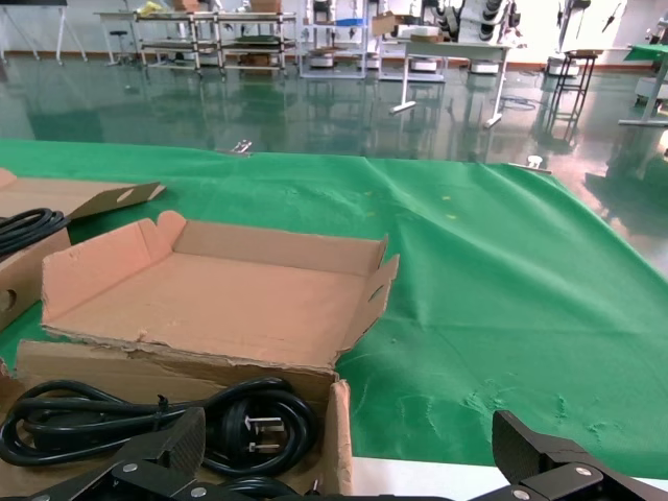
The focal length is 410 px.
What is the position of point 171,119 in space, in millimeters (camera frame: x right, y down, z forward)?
(-1379, -1116, 3408)

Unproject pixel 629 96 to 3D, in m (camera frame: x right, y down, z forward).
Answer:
(2.954, -1.571, 4.066)

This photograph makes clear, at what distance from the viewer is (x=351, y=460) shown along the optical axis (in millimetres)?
210

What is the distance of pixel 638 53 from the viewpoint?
140.78 inches

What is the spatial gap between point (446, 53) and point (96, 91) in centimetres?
344.2

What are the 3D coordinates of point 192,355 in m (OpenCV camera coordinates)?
(-0.100, 0.072, 0.284)

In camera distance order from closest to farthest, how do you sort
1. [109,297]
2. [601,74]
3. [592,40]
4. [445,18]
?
1. [109,297]
2. [445,18]
3. [592,40]
4. [601,74]

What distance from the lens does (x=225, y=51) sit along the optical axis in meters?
4.930

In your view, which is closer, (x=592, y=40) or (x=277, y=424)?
(x=277, y=424)

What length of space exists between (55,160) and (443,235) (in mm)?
677

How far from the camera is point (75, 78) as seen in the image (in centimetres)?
454.7

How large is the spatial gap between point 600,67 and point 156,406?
6.053 m

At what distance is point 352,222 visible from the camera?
526mm

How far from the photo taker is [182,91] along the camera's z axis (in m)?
4.142

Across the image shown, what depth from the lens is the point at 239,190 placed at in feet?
1.992

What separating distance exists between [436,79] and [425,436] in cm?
463.5

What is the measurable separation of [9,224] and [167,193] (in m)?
0.231

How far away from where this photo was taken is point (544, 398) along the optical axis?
0.970 feet

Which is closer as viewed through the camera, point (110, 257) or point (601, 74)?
point (110, 257)

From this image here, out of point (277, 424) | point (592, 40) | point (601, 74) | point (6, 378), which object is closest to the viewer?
point (277, 424)

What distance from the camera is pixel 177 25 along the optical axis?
16.582 ft

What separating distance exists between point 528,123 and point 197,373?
11.951 feet

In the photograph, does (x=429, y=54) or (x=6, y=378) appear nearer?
(x=6, y=378)
